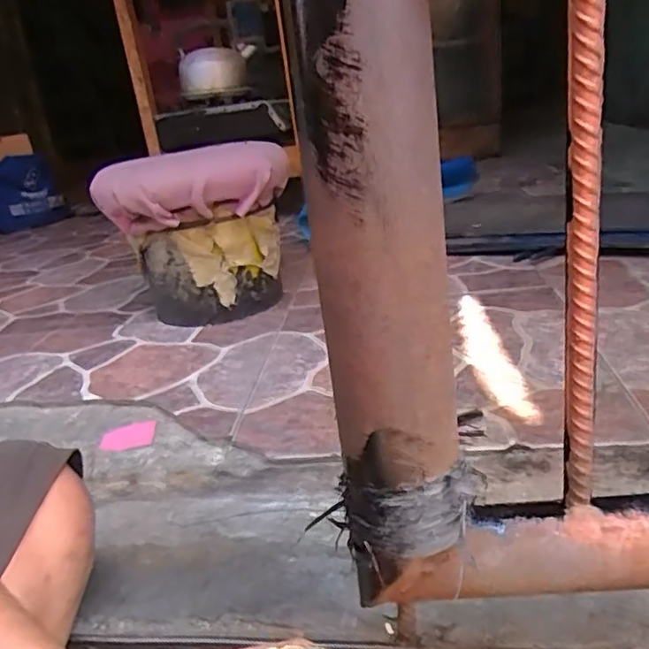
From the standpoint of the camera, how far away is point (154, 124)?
1664mm

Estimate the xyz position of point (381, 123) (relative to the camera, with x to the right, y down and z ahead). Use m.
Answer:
(0.021, -0.074, 0.223)

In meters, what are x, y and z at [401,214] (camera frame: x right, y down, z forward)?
(0.030, -0.042, 0.231)

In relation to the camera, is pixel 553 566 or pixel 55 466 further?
pixel 55 466

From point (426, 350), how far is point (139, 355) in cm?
69.8

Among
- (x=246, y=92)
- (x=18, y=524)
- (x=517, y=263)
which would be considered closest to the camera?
(x=18, y=524)

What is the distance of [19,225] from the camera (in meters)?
2.365

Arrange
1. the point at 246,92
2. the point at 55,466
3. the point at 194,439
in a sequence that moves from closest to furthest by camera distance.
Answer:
the point at 55,466 → the point at 194,439 → the point at 246,92

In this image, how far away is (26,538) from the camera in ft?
1.288

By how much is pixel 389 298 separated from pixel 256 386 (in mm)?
509

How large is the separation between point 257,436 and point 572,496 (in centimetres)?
37.5

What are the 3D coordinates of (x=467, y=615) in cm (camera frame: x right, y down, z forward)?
(9.8, 20.0, 41.4)

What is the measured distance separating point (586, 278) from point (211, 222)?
28.05 inches

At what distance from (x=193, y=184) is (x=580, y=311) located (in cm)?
67.9

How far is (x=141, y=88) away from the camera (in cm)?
164.9

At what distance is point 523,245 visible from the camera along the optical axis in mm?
1048

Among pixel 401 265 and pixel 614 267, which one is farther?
pixel 614 267

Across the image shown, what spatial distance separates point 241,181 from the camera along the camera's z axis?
876 millimetres

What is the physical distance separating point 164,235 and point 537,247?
0.616 metres

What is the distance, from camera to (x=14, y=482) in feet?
1.384

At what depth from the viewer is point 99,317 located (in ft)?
3.523

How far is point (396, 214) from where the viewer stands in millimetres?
231

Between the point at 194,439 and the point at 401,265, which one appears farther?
the point at 194,439
